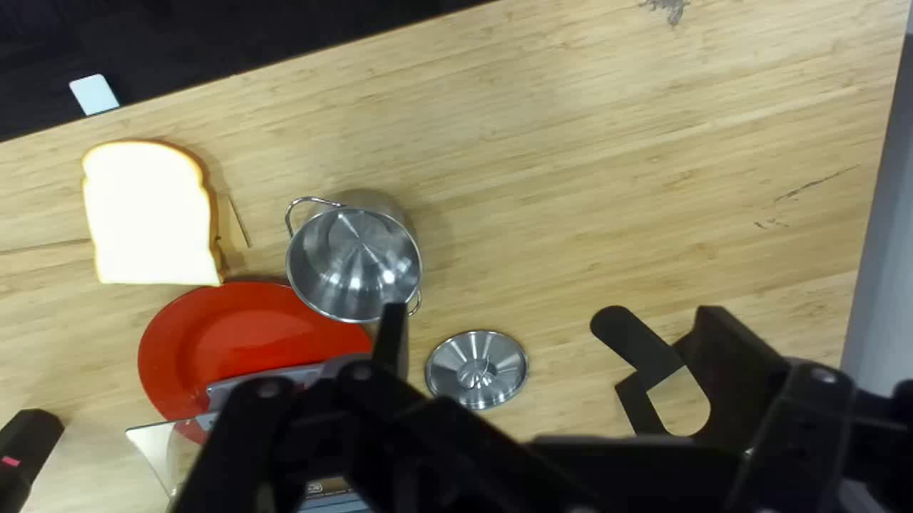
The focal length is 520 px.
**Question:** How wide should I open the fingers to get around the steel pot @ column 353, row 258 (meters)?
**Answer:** 0.122 m

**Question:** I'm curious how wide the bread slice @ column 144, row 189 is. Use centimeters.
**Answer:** 10.9 cm

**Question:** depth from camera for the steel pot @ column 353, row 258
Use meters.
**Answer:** 0.528 m

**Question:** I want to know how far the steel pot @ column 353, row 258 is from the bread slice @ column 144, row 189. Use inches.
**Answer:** 7.6 in

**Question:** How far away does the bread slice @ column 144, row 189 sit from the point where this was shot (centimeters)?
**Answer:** 46.2 cm

